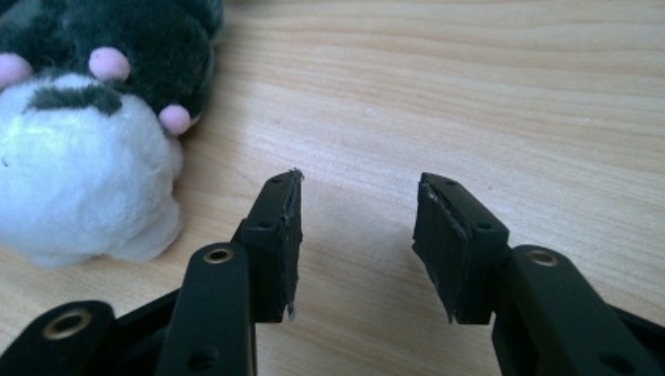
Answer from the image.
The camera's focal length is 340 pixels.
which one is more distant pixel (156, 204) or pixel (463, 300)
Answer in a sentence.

Pixel (156, 204) is farther.

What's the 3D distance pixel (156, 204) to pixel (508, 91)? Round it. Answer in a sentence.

My estimate is 14 cm.

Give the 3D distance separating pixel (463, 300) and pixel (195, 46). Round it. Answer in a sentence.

They're about 12 cm apart.

